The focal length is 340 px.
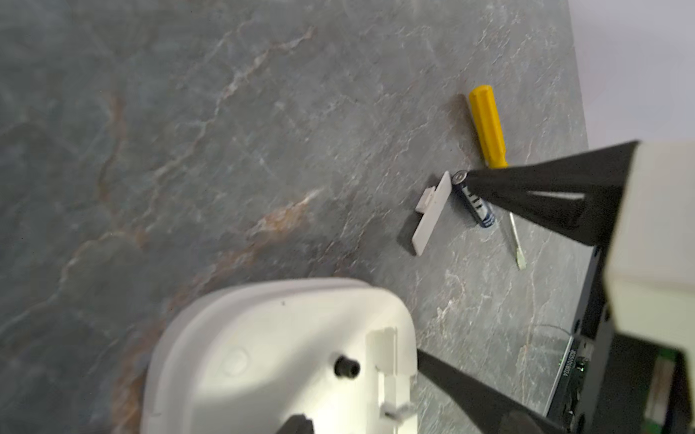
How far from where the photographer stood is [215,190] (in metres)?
0.132

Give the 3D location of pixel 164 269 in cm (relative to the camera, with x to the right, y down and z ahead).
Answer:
(-5.8, 1.7, 12.0)

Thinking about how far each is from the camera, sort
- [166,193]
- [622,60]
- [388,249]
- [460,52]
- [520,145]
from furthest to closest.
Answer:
1. [622,60]
2. [520,145]
3. [460,52]
4. [388,249]
5. [166,193]

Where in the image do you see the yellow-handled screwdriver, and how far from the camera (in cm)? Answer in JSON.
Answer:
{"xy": [487, 127], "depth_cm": 23.9}

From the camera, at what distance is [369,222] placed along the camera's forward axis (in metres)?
0.178

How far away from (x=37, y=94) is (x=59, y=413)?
8.0cm

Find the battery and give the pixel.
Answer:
[477, 207]

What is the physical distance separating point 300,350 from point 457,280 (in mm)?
152

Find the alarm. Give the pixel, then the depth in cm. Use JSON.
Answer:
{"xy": [277, 386], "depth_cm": 9.9}

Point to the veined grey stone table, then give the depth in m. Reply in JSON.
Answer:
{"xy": [231, 102], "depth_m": 0.139}

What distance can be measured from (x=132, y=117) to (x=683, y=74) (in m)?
0.593

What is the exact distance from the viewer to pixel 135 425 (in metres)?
0.111

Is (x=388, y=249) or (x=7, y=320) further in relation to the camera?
(x=388, y=249)

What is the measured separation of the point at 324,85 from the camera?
0.545 ft

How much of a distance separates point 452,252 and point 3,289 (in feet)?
0.659

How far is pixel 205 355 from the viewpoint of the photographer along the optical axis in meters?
0.092

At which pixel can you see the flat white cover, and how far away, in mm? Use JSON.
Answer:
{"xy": [429, 215], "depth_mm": 203}

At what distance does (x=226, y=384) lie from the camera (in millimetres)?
92

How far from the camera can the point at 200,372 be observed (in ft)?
0.298

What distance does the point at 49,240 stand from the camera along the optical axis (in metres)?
0.105

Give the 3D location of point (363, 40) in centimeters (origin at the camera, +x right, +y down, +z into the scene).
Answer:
(1.0, -8.6, 18.4)

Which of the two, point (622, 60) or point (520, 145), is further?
point (622, 60)
